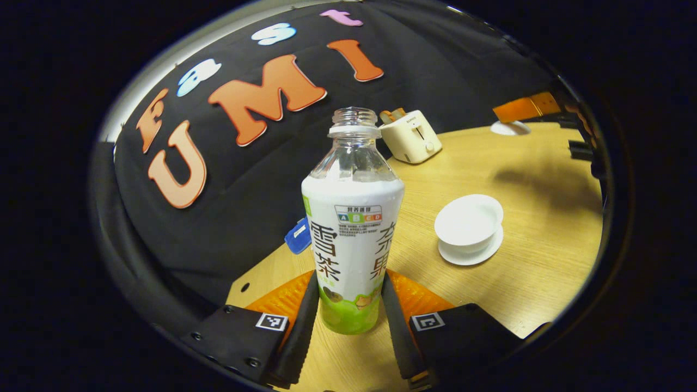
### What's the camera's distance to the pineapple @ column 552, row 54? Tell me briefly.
I can't answer that: there isn't a pineapple in the photo.

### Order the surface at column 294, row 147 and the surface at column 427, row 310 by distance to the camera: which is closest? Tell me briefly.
The surface at column 427, row 310 is in front.

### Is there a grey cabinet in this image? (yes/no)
no

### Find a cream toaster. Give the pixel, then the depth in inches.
column 408, row 139, 14.8 in

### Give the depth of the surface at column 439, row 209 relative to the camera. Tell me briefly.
About 9.4 in from the camera.

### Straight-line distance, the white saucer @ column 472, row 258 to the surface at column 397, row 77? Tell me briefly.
It comes to 26.4 in.

